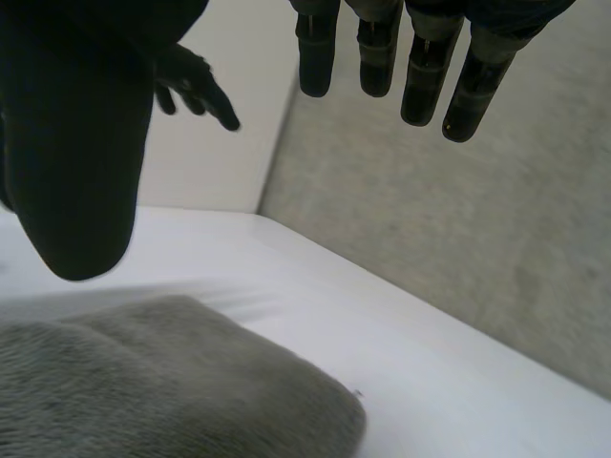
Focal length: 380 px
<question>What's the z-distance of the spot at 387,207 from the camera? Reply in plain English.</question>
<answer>The distance from the camera to the spot at 387,207 is 732 mm.</answer>
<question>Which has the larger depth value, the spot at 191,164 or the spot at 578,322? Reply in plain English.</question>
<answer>Between the spot at 191,164 and the spot at 578,322, the more distant from the lens is the spot at 191,164.</answer>
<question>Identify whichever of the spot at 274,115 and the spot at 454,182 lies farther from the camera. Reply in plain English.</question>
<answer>Out of the spot at 274,115 and the spot at 454,182, the one further from the camera is the spot at 274,115.</answer>
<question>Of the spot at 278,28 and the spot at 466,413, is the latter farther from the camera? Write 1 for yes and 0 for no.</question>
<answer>0</answer>
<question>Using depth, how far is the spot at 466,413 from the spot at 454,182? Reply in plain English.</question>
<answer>The distance of the spot at 466,413 from the spot at 454,182 is about 392 mm.</answer>
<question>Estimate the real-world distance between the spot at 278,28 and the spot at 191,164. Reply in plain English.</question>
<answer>As the crow flies, the spot at 278,28 to the spot at 191,164 is 351 mm.</answer>
